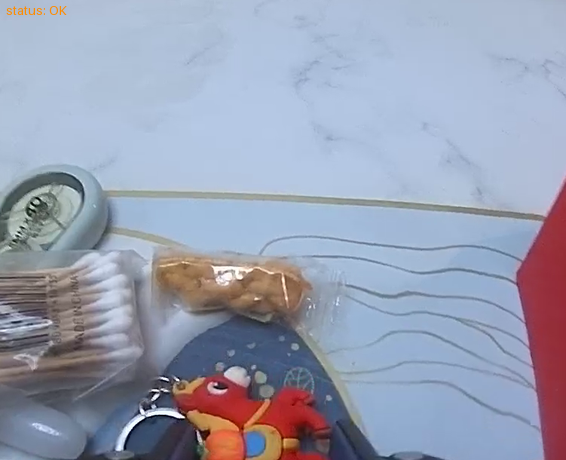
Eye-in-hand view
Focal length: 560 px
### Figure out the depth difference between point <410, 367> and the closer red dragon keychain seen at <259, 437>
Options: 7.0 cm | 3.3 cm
3.3 cm

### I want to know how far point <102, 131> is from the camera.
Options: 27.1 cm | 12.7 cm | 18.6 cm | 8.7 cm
27.1 cm

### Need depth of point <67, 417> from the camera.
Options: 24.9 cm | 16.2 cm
16.2 cm

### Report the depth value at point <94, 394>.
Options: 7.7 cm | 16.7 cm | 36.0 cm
16.7 cm

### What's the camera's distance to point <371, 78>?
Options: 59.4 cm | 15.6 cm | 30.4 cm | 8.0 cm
30.4 cm

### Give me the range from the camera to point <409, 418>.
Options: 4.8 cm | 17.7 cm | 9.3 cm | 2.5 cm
17.7 cm

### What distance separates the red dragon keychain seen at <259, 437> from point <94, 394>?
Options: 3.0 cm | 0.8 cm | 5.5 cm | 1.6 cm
5.5 cm

